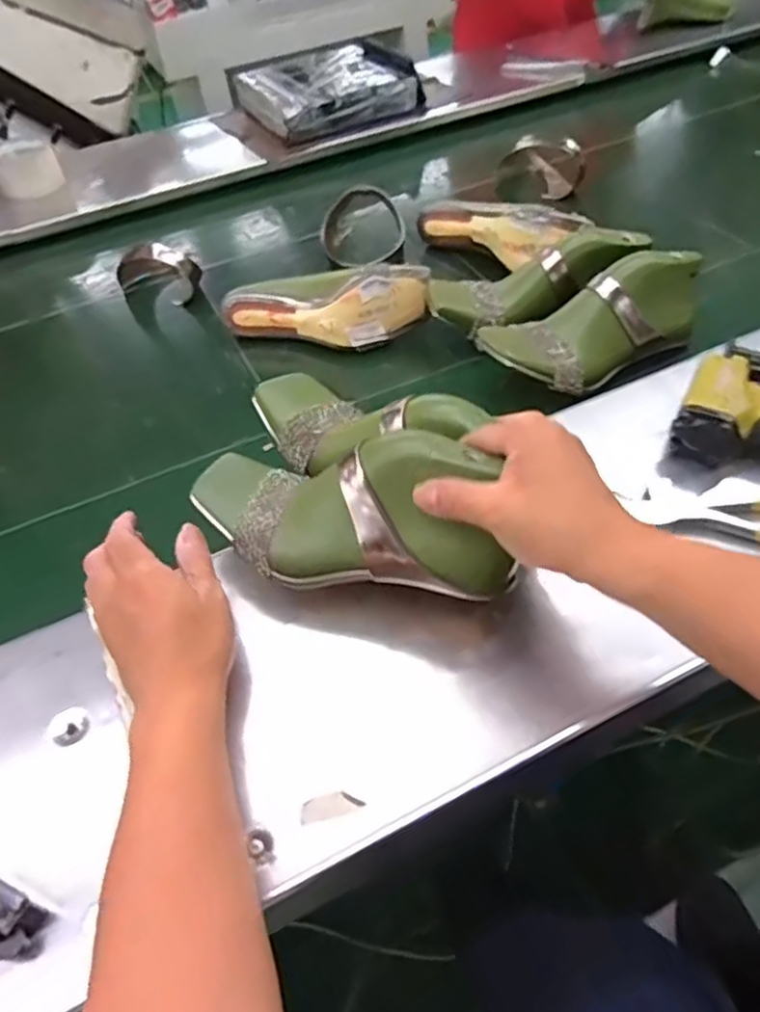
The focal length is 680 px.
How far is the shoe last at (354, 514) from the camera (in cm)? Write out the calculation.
Endpoints: (199, 512), (491, 535)
Real size ≈ 20.1 cm
Apparent size = √((491 - 199)² + (535 - 512)²) = 293 px
Distance = focal length · real size / apparent size = 680 · 20.1 / 293 = 46.6 cm
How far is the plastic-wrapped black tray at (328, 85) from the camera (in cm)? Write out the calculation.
Endpoints: (245, 112), (415, 67)
Real size ≈ 29.5 cm
Apparent size = √((415 - 245)² + (112 - 67)²) = 176 px
Distance = focal length · real size / apparent size = 680 · 29.5 / 176 = 114.0 cm
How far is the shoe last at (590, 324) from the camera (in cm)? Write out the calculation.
Endpoints: (493, 357), (701, 256)
Real size ≈ 22.9 cm
Apparent size = √((701 - 493)² + (357 - 256)²) = 231 px
Distance = focal length · real size / apparent size = 680 · 22.9 / 231 = 67.4 cm
